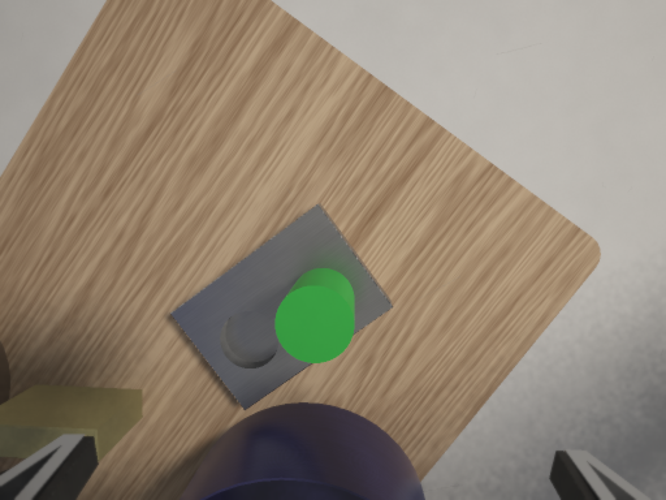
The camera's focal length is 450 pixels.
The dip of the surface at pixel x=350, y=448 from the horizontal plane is 89°.
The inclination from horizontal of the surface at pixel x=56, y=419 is 90°.
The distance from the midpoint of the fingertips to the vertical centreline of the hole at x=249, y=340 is 46 millimetres.
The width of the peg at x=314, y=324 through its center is 30 millimetres.
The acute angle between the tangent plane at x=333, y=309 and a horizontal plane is 0°.
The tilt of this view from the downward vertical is 7°.
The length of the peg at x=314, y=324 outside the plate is 43 millimetres.
